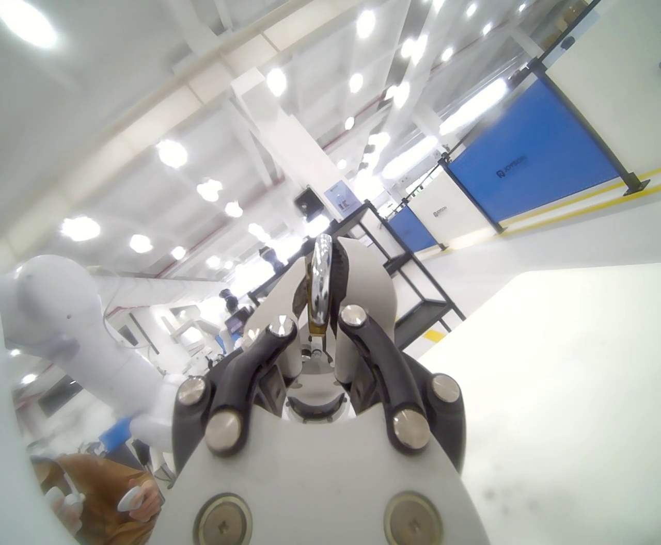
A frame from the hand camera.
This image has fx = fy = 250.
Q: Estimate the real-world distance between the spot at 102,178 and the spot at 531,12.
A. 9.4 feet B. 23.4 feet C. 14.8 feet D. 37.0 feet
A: B.
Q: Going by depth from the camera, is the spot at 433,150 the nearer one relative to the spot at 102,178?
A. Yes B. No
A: B.
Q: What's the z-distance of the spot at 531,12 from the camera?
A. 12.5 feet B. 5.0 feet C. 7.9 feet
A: A.
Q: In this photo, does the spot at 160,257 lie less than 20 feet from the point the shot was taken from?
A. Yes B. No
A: A.
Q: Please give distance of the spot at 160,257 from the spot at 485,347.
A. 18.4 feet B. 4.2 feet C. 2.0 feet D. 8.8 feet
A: A.
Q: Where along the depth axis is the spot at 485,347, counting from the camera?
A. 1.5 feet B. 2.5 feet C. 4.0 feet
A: A.
